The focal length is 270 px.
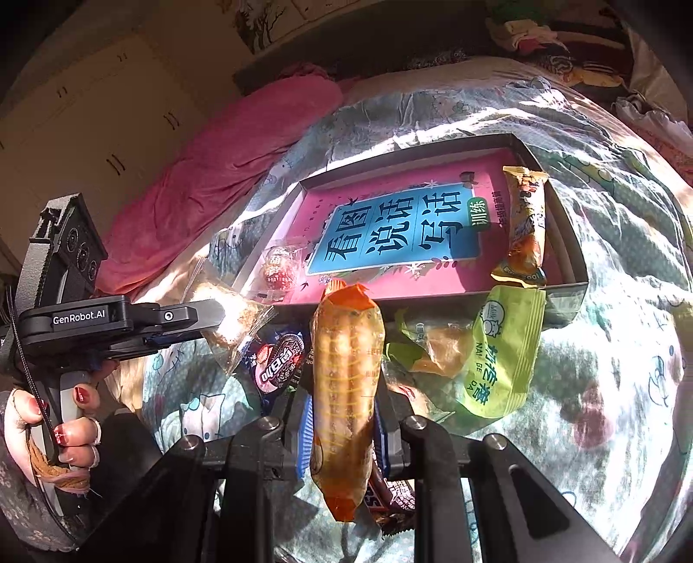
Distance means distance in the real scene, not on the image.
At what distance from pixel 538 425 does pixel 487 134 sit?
0.291 metres

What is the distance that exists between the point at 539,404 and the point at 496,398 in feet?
0.101

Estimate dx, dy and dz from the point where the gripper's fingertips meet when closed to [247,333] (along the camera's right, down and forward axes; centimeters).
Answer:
(-6.6, -1.6, 4.4)

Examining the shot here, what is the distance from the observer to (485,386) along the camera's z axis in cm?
12.9

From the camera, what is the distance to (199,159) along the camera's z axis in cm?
58.6

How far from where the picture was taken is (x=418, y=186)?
0.268 metres

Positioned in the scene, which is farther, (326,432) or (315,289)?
(315,289)

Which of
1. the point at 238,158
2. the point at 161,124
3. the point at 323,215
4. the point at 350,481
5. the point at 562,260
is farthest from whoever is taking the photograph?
the point at 161,124

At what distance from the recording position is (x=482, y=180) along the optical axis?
8.92 inches

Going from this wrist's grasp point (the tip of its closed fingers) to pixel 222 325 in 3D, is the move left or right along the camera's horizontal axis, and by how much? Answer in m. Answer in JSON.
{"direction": "left", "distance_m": 0.082}

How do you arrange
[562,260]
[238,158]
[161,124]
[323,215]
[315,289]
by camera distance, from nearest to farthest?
1. [562,260]
2. [315,289]
3. [323,215]
4. [238,158]
5. [161,124]

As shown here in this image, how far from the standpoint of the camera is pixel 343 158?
418 millimetres

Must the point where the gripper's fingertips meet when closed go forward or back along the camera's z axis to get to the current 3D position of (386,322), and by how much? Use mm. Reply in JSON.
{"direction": "forward", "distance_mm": 49}

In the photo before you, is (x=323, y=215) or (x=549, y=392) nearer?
(x=549, y=392)

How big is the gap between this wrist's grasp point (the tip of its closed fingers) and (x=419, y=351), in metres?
0.050

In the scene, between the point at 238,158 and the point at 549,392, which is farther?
the point at 238,158

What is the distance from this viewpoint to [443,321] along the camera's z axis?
0.143 m

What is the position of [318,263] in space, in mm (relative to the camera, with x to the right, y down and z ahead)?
(-25, -40, 267)

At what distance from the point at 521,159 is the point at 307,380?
11.19 inches

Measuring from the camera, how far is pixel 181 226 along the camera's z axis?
0.561 metres

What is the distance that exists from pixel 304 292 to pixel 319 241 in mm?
72

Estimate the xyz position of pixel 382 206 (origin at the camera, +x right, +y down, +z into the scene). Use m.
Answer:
(0.042, -0.105, 0.274)

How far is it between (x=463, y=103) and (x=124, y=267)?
34.49 inches

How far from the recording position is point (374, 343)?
9.1 cm

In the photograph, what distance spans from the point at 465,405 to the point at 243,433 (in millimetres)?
127

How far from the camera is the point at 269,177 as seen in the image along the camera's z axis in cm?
51.3

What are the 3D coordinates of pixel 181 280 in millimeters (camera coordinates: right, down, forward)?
(-313, -43, 447)
